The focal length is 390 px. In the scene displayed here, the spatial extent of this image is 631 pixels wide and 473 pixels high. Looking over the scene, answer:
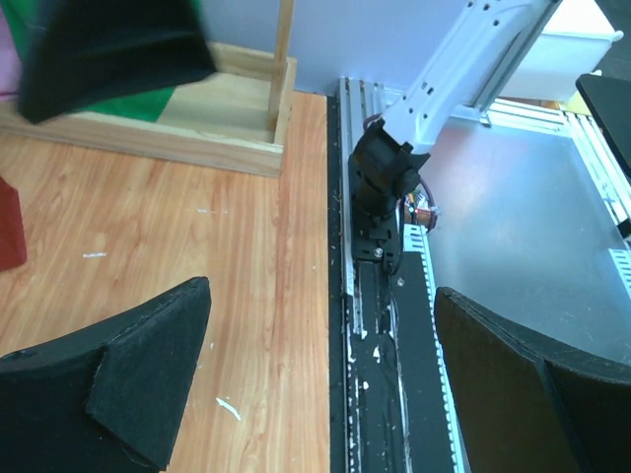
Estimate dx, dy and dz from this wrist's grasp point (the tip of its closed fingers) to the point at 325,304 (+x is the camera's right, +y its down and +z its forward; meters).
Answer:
(0.006, 0.064, 0.349)

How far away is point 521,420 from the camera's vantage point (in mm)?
82

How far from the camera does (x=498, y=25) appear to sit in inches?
14.99

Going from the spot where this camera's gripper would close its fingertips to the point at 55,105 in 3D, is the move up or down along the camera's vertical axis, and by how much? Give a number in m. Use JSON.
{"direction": "up", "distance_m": 0.071}

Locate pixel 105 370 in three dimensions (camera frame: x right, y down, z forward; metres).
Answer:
(-0.045, 0.027, 0.079)

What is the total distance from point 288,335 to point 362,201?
8.67 inches

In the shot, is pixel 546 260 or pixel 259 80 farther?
pixel 259 80

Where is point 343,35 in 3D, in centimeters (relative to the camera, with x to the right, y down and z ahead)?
(4.0, -37.2, 69.7)

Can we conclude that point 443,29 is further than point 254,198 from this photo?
Yes

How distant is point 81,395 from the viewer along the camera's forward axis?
0.071 m

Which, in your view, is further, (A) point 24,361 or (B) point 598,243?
(B) point 598,243

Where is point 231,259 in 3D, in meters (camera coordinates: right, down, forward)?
(-0.119, 0.026, 0.506)

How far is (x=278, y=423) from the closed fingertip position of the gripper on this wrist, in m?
0.322

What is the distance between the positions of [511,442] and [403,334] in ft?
1.374

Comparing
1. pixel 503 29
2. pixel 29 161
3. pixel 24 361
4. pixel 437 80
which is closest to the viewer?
pixel 24 361

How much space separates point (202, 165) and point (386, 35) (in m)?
0.412

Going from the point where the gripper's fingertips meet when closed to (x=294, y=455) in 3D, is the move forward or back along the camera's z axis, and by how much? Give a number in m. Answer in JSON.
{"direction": "forward", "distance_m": 0.250}

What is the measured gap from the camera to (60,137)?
541 mm

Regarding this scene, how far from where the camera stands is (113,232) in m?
0.492

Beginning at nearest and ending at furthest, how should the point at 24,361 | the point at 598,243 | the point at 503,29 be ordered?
the point at 24,361 < the point at 503,29 < the point at 598,243

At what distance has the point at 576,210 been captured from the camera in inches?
27.48

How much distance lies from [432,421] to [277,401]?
0.591ft

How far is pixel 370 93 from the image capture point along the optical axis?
75.5 cm

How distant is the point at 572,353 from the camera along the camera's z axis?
3.26 inches

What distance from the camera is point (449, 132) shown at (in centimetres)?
74.2

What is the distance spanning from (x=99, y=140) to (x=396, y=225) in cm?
44.8

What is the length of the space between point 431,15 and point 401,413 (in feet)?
2.105
